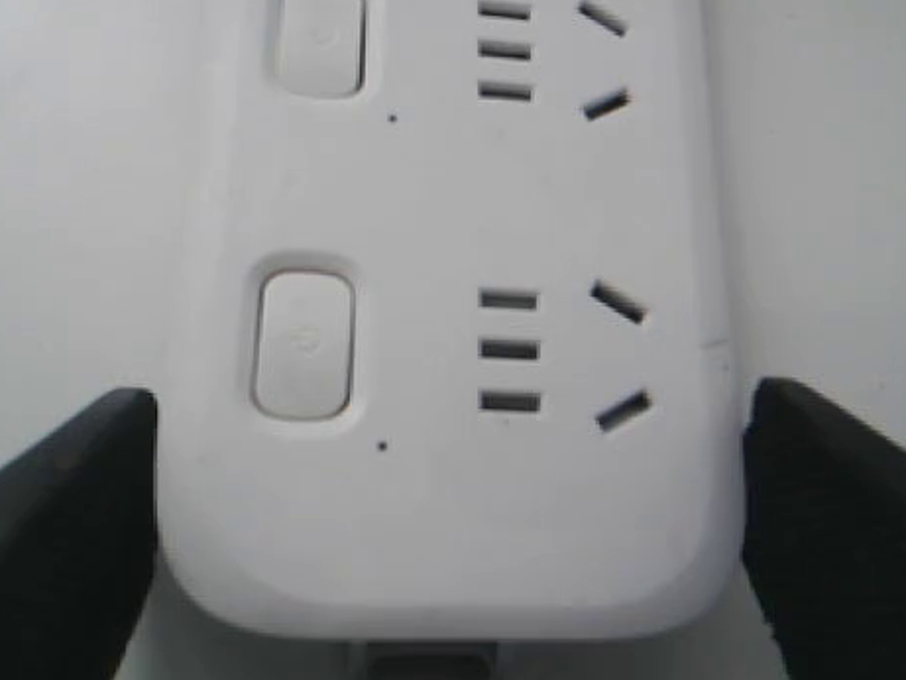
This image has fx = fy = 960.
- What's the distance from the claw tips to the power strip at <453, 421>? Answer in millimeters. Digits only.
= 11
